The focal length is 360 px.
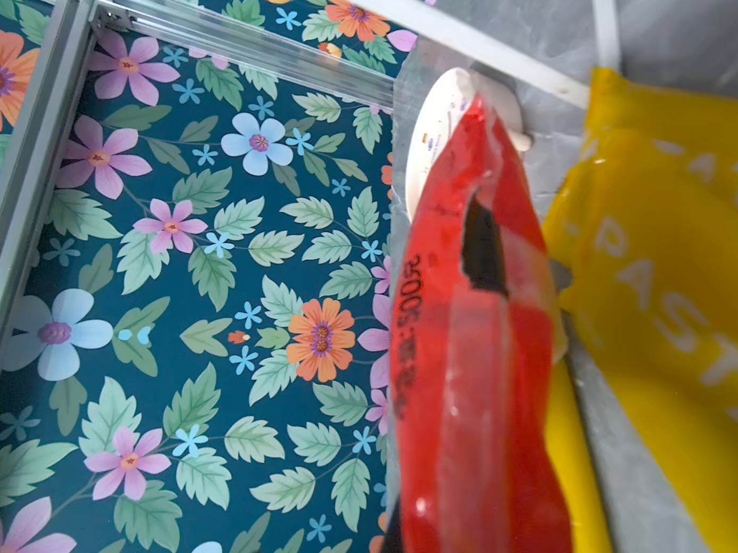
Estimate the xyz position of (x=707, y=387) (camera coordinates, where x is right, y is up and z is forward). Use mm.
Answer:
(96, -30, 86)

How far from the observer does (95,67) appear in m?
0.51

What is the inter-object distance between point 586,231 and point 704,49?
0.276ft

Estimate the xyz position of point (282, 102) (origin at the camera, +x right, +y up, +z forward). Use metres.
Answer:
(-0.123, 0.249, 0.569)

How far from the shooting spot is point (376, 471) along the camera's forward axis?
0.50 meters

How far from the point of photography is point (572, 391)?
166 mm

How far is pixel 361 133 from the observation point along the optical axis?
1.960ft

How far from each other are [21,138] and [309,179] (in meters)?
0.29

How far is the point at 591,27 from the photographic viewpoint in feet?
0.57

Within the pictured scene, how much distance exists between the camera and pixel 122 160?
0.50 m

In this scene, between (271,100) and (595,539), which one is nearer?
(595,539)

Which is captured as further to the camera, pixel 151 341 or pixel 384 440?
pixel 384 440

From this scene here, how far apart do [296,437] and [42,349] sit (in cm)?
27.1

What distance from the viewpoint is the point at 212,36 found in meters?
0.53

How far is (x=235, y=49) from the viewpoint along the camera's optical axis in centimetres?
54.0

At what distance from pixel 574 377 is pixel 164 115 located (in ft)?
1.84

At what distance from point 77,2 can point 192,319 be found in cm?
37.1

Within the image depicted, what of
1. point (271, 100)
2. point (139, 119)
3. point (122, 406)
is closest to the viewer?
point (122, 406)

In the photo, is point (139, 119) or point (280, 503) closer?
point (280, 503)

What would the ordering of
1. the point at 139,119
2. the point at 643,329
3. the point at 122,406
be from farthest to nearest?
the point at 139,119 > the point at 122,406 > the point at 643,329

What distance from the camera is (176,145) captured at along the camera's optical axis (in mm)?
517

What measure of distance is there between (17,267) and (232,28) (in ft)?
1.19

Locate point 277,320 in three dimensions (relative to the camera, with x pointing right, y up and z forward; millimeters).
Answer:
(-112, -53, 509)
